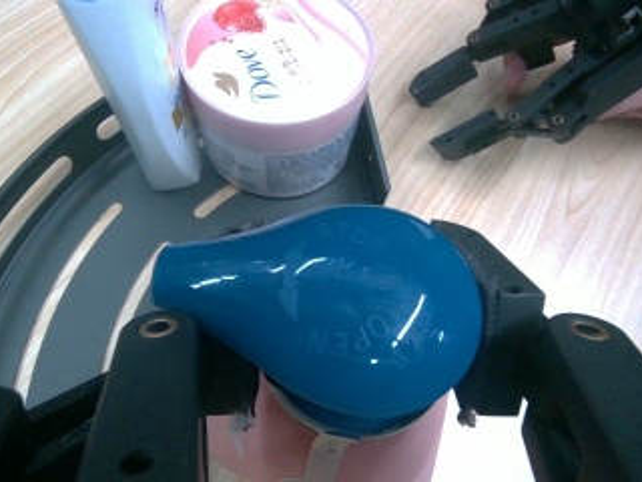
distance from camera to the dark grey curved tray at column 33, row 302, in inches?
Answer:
8.8 in.
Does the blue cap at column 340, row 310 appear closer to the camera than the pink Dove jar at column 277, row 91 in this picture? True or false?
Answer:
True.
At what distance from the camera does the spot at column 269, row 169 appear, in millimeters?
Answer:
227 mm.
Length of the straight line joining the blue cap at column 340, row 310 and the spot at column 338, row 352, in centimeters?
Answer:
0.7 cm.
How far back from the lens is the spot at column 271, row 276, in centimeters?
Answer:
7.7 cm.
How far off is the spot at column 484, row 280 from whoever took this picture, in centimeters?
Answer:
8.3 cm.
